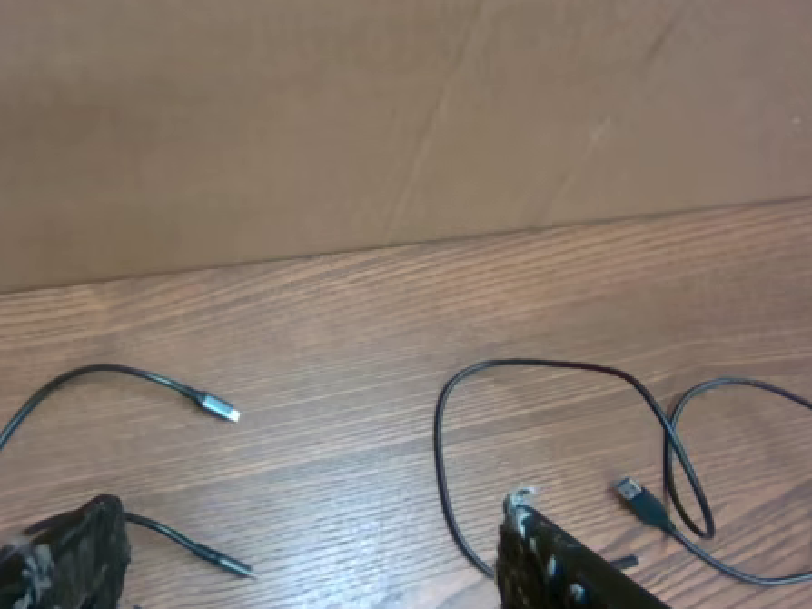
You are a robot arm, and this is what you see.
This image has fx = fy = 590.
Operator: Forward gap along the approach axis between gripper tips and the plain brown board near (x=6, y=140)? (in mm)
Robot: 258
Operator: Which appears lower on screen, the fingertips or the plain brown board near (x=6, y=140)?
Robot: the fingertips
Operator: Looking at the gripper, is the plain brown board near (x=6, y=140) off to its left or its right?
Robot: left
